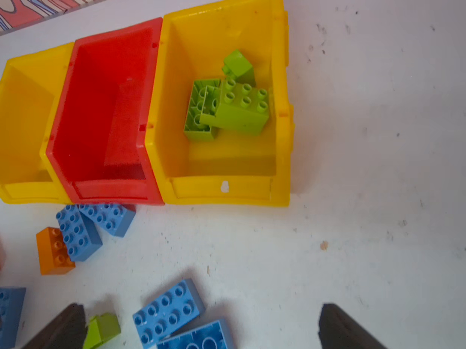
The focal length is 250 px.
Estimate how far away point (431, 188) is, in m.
0.217
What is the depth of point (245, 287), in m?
0.239
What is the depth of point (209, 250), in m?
0.260
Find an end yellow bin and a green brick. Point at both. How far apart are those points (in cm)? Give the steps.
End yellow bin: pixel (236, 168), depth ≈ 27.7 cm
Green brick: pixel (236, 66), depth ≈ 27.0 cm
Offset in the image plane ≈ 10.1 cm
Depth offset = 27.7 - 27.0 = 0.7 cm
Total distance = √(offset in the image plane² + depth offset²) = √(10.1² + 0.7²) = 10.1 cm
